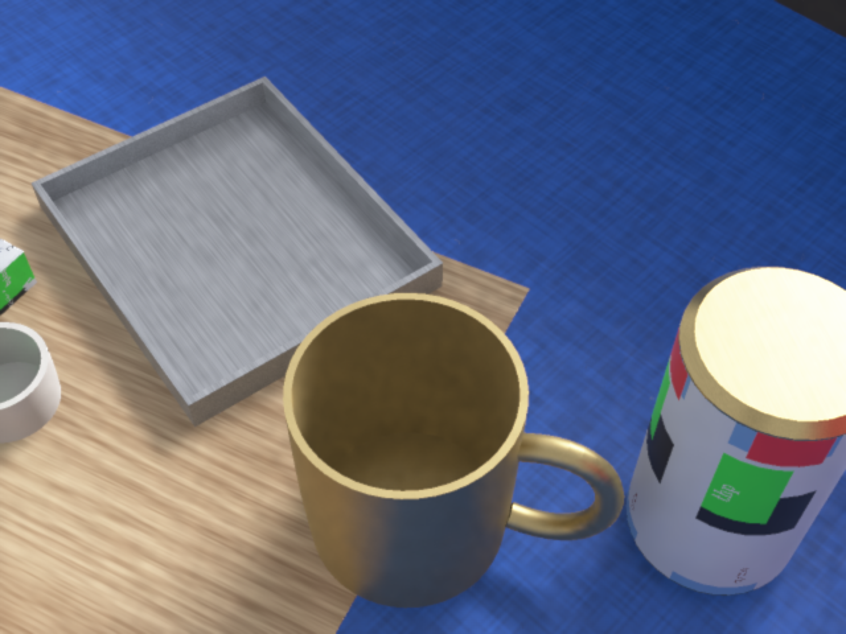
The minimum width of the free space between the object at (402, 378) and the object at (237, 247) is 1.8 inches.
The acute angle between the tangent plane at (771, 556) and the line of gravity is 0 deg.
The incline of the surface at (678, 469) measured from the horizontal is 90 deg.
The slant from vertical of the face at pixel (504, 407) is 1 deg.
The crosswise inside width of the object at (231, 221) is 4.8 inches.
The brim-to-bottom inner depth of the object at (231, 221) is 0.5 inches.
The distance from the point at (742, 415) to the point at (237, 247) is 10.6 inches.
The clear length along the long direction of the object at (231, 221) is 5.8 inches.
